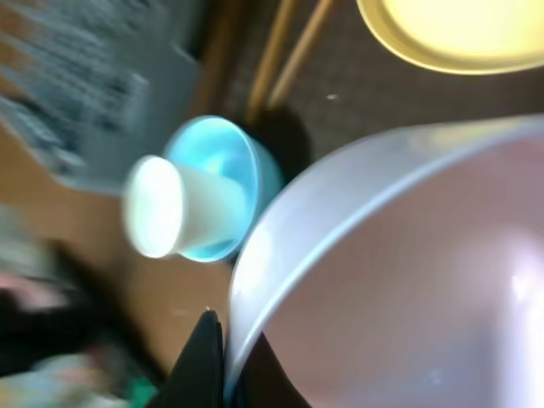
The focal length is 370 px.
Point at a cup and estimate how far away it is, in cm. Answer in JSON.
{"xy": [183, 201], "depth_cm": 26.3}
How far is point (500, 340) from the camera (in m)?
0.12
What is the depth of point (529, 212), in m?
0.11
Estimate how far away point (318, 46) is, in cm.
28.8
